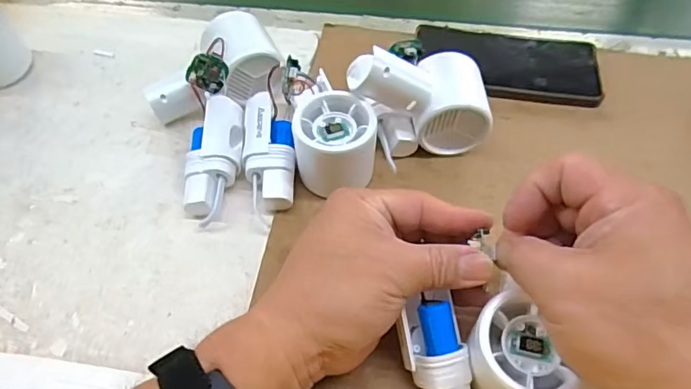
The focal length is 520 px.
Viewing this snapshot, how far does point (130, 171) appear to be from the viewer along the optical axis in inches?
16.13

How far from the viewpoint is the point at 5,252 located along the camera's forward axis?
1.203 ft

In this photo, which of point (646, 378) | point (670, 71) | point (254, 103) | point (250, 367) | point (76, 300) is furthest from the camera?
point (670, 71)

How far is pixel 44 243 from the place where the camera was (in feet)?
1.22

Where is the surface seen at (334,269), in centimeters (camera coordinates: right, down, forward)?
(-0.6, 3.8, 26.6)

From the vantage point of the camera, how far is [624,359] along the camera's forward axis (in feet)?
0.68

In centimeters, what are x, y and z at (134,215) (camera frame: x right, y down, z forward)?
(-15.5, 1.5, 38.5)

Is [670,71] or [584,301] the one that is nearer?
[584,301]

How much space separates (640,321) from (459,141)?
21.6 centimetres

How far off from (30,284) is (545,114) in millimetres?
412

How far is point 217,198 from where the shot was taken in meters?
0.38

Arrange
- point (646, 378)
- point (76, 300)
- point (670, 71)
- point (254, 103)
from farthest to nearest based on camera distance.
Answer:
1. point (670, 71)
2. point (254, 103)
3. point (76, 300)
4. point (646, 378)

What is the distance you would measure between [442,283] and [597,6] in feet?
2.79

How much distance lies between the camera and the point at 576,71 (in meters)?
0.46

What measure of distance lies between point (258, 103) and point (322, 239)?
0.523ft

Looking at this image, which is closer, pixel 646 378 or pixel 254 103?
pixel 646 378

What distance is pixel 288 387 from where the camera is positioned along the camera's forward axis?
266 millimetres

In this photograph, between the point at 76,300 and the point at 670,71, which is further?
the point at 670,71

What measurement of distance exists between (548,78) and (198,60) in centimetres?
29.7

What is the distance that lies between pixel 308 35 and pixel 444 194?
0.23 meters

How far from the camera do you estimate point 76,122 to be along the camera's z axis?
43.8cm

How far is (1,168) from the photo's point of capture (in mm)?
405

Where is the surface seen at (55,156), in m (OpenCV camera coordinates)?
(-0.230, -0.030, 0.415)
